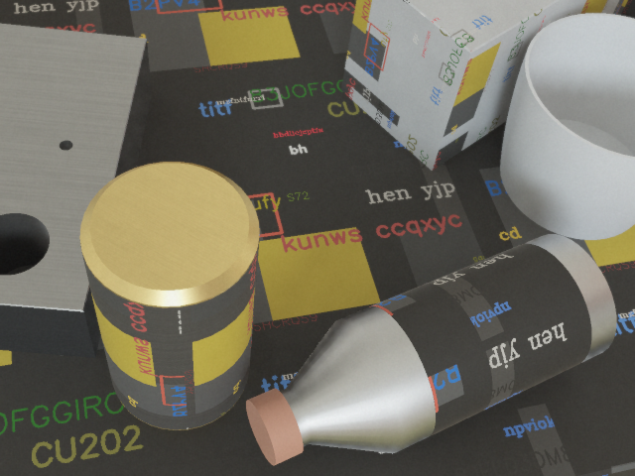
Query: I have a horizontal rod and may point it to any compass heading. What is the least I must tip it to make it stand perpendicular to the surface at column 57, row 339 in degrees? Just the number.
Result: 0
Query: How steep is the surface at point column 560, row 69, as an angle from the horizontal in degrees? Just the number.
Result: 83
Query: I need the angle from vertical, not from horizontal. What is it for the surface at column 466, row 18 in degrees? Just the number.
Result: 90
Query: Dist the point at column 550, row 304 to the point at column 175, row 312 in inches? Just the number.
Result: 6.9
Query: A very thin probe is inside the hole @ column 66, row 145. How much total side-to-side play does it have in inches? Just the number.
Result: 0.3
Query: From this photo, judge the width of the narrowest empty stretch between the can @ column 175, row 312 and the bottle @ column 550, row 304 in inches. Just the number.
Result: 0.4
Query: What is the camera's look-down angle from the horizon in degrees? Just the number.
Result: 55
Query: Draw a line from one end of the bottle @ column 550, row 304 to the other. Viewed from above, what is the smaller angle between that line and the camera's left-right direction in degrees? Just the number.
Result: 27
